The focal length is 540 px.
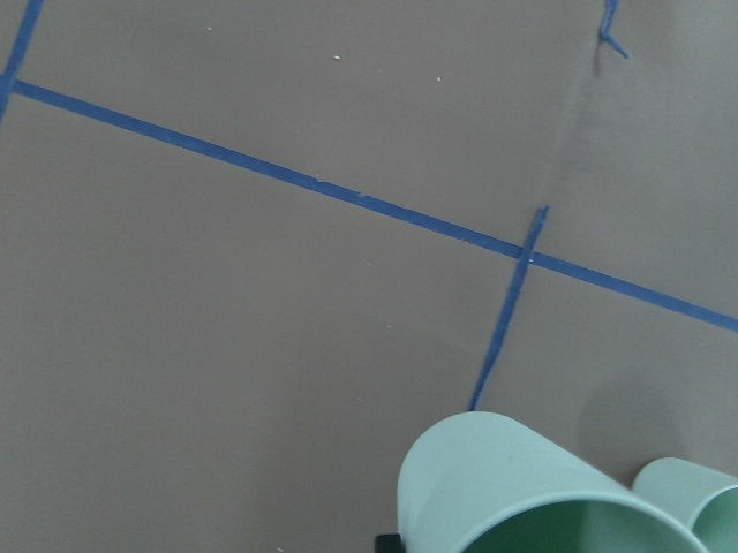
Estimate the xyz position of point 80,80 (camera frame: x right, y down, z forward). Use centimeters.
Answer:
(-20.6, -14.2, 38.1)

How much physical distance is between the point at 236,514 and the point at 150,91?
31.2cm

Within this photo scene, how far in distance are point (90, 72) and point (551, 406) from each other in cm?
41.6

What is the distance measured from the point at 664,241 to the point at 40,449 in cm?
48.5

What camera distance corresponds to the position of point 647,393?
411mm

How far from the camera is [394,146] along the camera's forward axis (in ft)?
1.295

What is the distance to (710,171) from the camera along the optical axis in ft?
1.351

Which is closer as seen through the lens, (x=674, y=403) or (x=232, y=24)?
(x=232, y=24)

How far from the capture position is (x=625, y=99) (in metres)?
0.406

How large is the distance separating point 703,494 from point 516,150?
266 millimetres

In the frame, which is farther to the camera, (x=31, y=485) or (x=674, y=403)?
(x=674, y=403)

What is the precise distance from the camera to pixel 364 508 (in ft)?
1.301

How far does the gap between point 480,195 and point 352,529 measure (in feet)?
0.871

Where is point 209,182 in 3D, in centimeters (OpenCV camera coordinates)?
(-11.5, -7.0, 38.6)

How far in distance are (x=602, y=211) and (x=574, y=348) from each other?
10.6 centimetres

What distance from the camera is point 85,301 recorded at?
15.03 inches

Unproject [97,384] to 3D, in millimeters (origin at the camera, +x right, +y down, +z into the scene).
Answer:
(-195, 75, 383)

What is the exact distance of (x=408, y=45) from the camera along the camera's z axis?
395 millimetres

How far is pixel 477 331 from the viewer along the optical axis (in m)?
0.401

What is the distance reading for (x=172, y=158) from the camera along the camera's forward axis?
0.385 meters

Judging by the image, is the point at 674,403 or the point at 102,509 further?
the point at 674,403
